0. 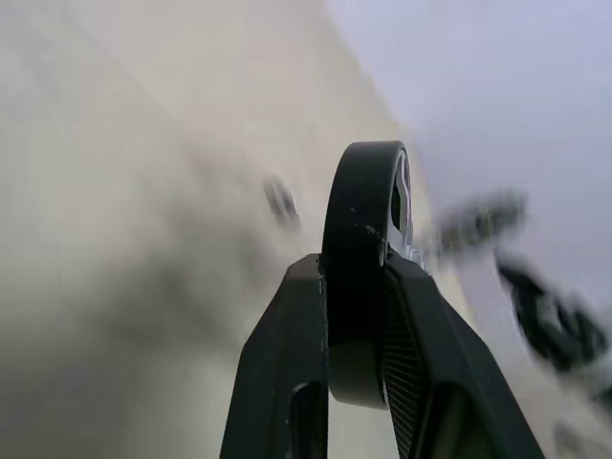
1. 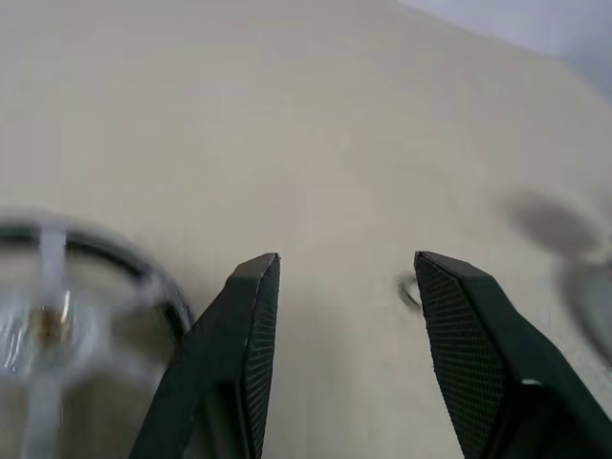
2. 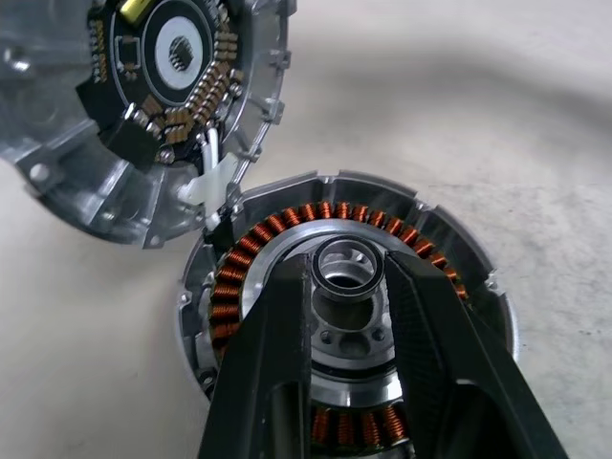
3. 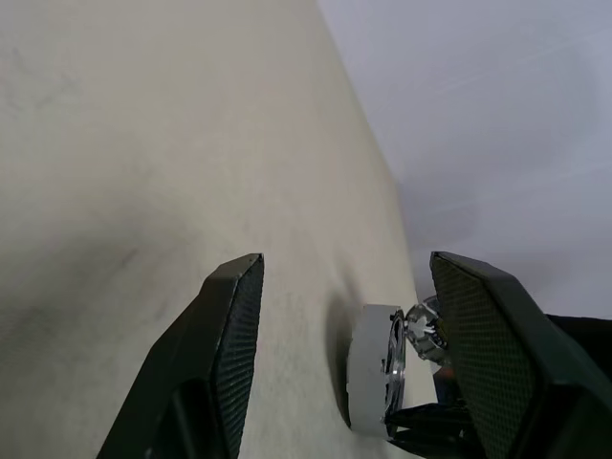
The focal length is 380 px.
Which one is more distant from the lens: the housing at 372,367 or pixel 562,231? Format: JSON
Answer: {"estimate": "pixel 562,231"}
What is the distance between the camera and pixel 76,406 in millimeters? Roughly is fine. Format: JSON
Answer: {"estimate_mm": 100}
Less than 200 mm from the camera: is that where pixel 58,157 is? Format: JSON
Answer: {"estimate": true}
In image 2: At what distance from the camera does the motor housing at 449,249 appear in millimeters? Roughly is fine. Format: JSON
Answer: {"estimate_mm": 122}
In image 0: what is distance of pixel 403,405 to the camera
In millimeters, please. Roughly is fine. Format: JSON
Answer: {"estimate_mm": 69}
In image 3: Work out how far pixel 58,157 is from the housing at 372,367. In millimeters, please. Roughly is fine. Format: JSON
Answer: {"estimate_mm": 222}
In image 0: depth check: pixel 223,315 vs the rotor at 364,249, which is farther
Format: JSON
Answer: {"estimate": "pixel 223,315"}
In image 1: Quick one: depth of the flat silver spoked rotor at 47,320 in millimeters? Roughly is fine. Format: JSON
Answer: {"estimate_mm": 121}
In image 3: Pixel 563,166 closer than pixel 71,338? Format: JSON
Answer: {"estimate": false}
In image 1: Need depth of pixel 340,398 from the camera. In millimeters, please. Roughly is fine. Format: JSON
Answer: {"estimate_mm": 126}
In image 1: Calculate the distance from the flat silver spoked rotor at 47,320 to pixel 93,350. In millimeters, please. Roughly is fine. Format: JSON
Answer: {"estimate_mm": 18}
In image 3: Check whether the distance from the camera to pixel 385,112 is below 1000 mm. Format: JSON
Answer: {"estimate": true}
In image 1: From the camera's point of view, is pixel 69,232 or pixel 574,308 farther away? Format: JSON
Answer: {"estimate": "pixel 574,308"}
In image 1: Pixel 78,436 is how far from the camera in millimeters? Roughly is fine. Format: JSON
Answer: {"estimate_mm": 108}
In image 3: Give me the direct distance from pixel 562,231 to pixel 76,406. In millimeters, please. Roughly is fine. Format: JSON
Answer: {"estimate_mm": 1049}
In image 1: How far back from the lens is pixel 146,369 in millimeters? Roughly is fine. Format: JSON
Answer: {"estimate_mm": 123}
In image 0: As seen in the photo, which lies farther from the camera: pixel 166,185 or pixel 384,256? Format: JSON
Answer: {"estimate": "pixel 166,185"}
